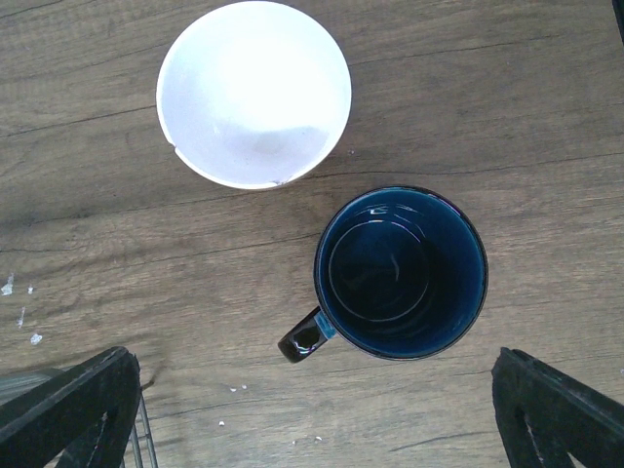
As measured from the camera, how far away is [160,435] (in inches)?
10.68

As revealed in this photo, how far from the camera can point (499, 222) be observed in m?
0.279

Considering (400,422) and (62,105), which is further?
(62,105)

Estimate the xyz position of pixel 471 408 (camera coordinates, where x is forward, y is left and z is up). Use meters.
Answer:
(0.268, -0.115, -0.124)

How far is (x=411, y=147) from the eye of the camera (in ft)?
0.938

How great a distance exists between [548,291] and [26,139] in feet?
1.348

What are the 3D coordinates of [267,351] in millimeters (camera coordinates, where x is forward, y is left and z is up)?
(275, 31, -85)

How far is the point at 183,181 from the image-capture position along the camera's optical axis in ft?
0.943

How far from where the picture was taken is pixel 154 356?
27.6 cm

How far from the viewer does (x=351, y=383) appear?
27.2 centimetres

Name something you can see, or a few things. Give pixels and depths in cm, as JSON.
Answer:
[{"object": "dark blue mug", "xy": [400, 274], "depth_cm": 27.0}, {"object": "cream bowl", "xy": [254, 93], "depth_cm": 28.1}]

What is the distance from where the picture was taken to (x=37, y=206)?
0.288 m

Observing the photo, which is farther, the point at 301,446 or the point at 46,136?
the point at 46,136

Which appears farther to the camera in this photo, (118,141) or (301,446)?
(118,141)

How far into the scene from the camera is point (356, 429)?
0.269 metres

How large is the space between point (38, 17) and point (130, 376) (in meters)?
0.345

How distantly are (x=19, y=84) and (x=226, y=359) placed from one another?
0.885 ft

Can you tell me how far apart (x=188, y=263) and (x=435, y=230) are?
175mm
